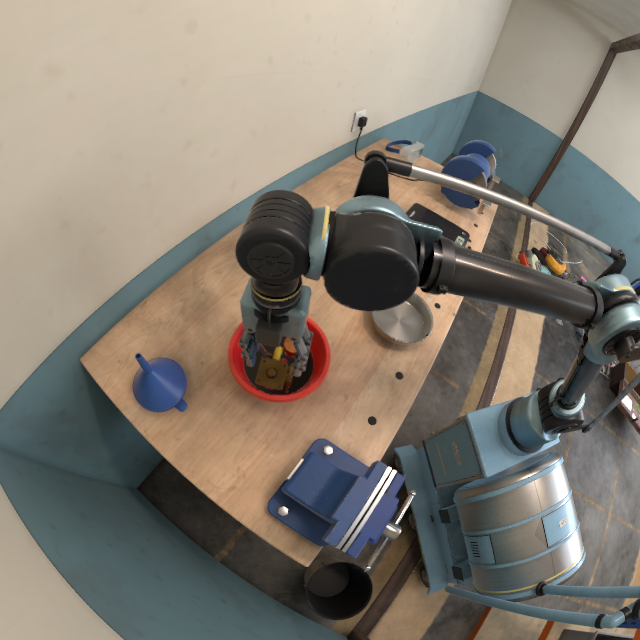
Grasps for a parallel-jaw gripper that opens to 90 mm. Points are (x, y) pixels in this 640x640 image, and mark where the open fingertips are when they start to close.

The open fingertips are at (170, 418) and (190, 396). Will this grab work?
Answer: No

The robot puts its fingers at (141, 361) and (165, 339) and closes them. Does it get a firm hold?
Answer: No

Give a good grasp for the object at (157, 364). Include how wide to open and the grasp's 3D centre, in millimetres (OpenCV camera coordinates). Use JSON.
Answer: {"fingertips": [[135, 373], [152, 355]], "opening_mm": 46, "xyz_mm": [-301, 76, 483]}

